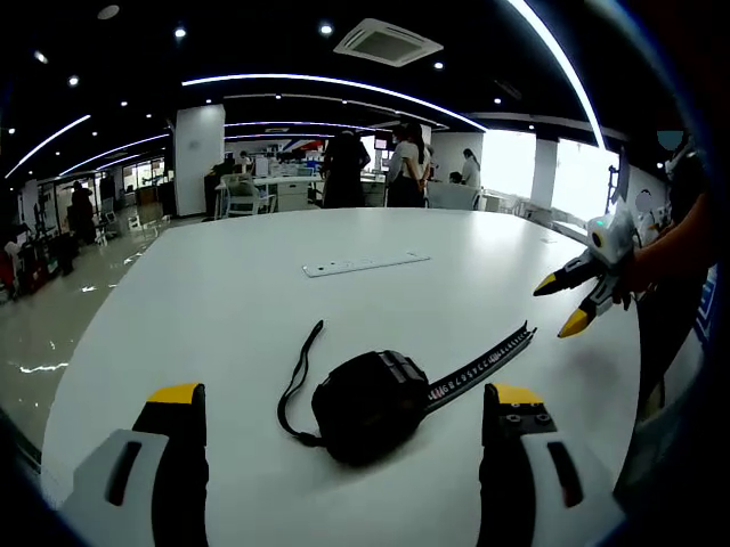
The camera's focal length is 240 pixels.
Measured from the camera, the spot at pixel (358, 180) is 2.90 m away.
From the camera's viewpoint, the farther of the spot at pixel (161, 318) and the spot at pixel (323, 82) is the spot at pixel (323, 82).
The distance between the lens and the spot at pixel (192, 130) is 3.64 m.
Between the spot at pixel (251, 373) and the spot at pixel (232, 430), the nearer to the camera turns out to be the spot at pixel (232, 430).
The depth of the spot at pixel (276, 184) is 2.82 m.
